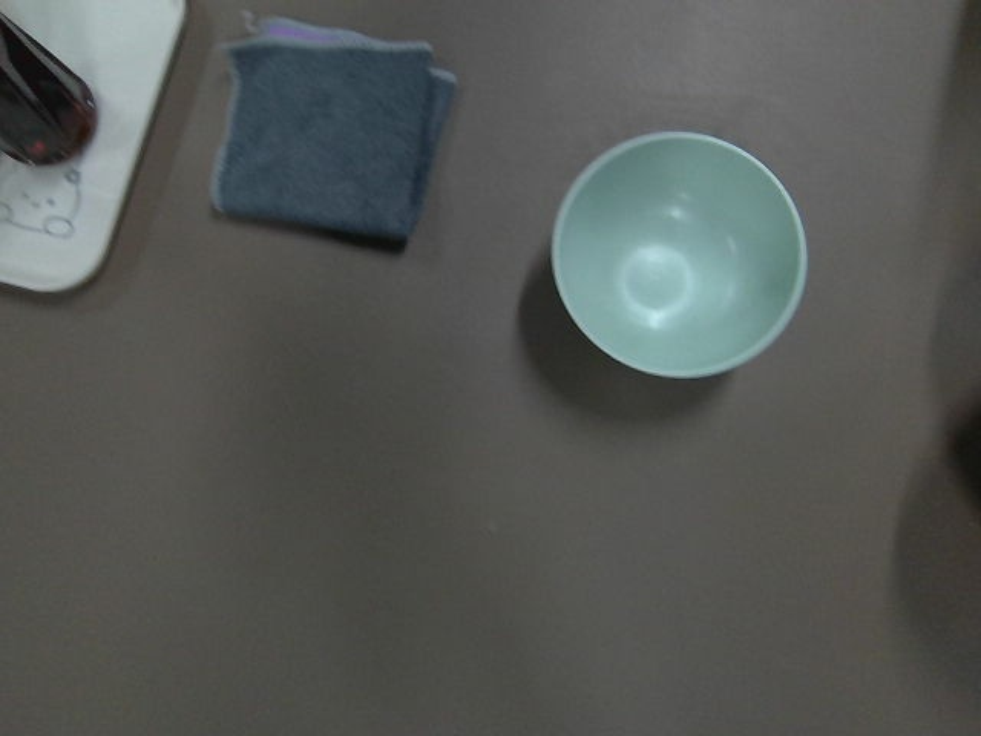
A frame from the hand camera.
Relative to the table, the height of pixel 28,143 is 2.5 cm.
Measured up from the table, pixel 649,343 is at 1.9 cm.
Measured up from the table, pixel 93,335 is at 0.0 cm.
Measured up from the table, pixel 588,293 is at 2.9 cm.
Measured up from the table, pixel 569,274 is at 4.6 cm.
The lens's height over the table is 42.2 cm.
